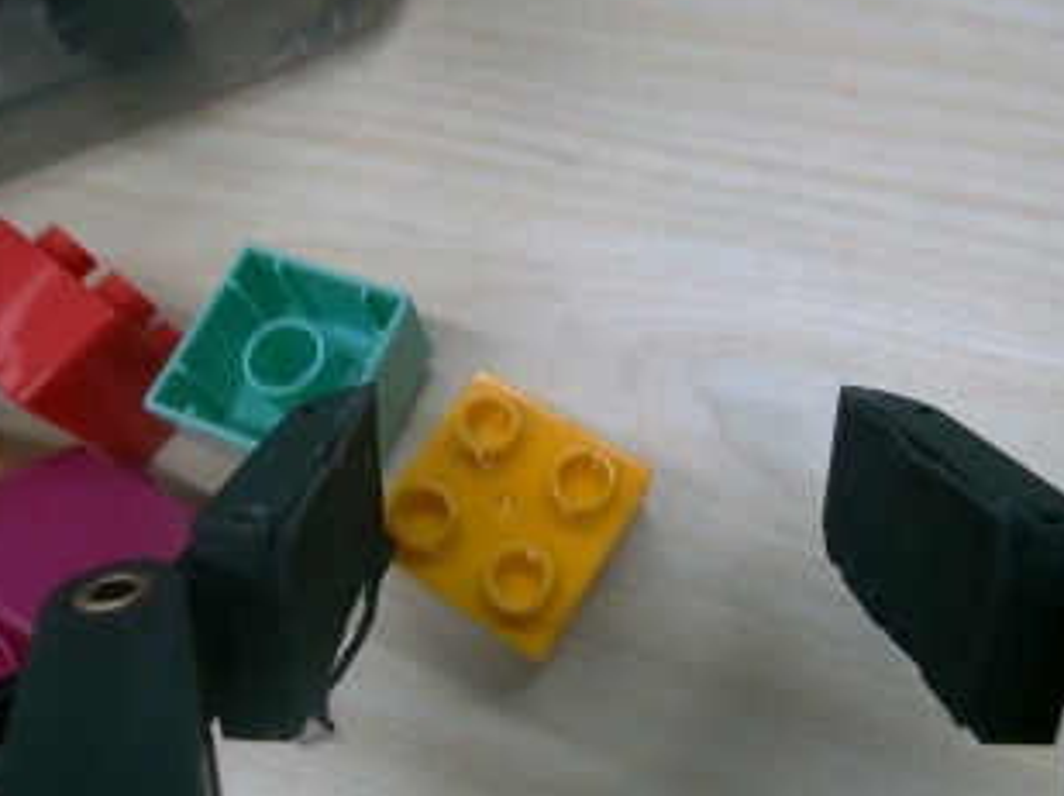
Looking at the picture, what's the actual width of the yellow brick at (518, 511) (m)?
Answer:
0.03 m
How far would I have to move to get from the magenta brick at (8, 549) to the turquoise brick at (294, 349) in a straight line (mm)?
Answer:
48 mm
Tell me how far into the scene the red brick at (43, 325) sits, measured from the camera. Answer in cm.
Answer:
11 cm
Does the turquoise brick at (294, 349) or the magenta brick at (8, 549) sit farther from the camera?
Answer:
the turquoise brick
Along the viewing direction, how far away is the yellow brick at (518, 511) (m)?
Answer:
0.11 m
